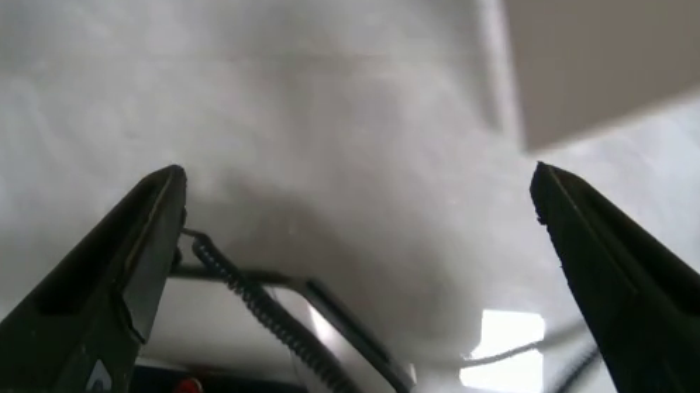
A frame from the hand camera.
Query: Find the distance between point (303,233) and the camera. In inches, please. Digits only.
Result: 27.8
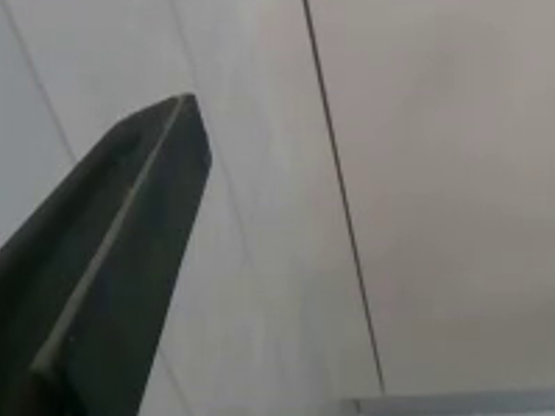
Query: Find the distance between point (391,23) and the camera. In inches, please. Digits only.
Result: 18.7
